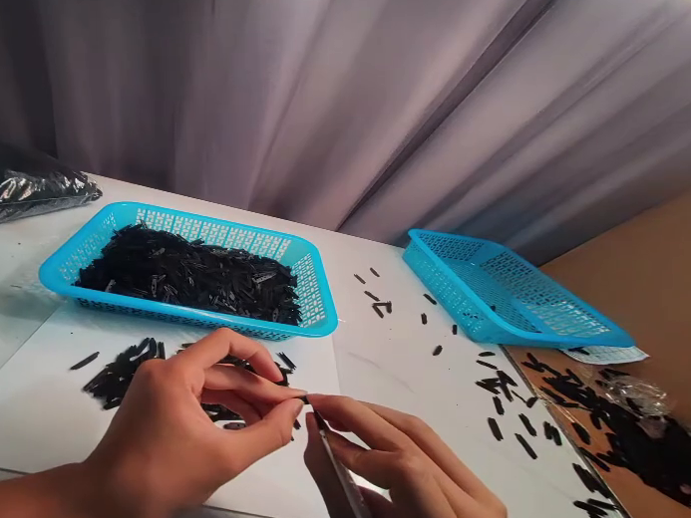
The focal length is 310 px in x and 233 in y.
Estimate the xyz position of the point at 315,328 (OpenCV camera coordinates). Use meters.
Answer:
(-0.028, 0.088, 0.307)

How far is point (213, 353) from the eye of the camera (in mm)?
150

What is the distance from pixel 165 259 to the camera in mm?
293

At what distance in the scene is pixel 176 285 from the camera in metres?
0.268

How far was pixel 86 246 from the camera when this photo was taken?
0.831 feet

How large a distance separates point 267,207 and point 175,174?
19.5cm

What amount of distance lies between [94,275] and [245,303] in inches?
6.36

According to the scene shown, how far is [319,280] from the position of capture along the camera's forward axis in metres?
0.370

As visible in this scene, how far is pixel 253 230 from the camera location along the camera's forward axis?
16.11 inches

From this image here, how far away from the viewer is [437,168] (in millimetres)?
550

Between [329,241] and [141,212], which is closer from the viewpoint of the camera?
[141,212]

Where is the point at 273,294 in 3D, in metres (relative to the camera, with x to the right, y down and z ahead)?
(-0.078, 0.053, 0.350)

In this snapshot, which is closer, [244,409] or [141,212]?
[244,409]

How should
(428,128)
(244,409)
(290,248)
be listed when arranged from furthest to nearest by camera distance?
(428,128) → (290,248) → (244,409)

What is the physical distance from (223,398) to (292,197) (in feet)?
1.607

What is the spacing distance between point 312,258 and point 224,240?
0.401ft

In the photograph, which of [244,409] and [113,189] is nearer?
[244,409]

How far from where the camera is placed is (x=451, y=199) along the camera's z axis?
603 mm

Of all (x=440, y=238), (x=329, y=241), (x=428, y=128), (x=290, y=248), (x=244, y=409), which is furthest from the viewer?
(x=440, y=238)

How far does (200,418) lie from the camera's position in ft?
0.439

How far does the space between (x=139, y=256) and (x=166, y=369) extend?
22.5 centimetres

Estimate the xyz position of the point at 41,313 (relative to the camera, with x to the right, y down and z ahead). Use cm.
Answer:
(-27.3, 6.9, 21.3)

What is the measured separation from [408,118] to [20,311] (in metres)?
0.550
